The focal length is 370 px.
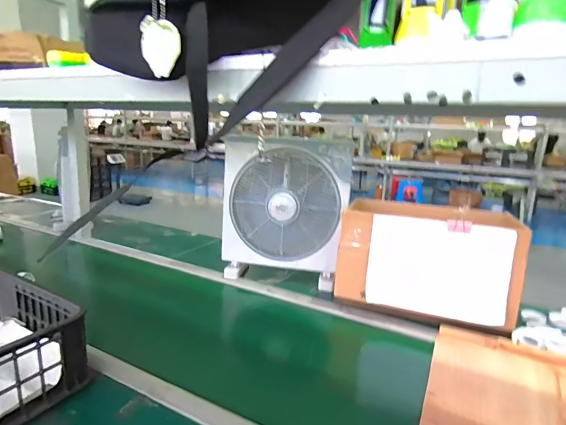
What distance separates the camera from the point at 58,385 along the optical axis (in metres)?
0.600

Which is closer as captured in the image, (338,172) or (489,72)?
(489,72)

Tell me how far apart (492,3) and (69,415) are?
778 mm

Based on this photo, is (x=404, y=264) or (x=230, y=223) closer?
(x=404, y=264)

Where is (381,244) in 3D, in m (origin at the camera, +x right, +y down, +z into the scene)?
(0.237, 0.077, 0.888)

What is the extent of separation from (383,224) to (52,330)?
692 millimetres

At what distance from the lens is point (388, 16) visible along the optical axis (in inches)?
19.80

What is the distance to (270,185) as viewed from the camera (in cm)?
107.6

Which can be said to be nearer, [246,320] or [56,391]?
[56,391]

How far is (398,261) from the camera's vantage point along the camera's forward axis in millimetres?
880

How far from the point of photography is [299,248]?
1118mm

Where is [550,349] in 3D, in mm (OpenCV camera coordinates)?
(575, 294, 788)

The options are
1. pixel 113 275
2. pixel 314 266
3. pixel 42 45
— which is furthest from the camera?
pixel 113 275

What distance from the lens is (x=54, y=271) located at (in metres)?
1.572

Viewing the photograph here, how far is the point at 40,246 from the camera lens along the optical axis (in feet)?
5.114

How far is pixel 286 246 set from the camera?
3.705ft

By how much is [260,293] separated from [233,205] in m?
0.274

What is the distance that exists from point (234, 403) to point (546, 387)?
938 millimetres

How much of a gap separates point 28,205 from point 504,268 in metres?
2.368

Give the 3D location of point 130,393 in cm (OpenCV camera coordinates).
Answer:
(-26.0, 30.8, 62.5)

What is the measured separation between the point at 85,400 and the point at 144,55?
21.67 inches

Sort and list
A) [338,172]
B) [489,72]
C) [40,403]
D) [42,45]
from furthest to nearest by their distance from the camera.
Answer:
[338,172] → [42,45] → [40,403] → [489,72]

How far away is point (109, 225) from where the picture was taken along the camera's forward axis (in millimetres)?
1534
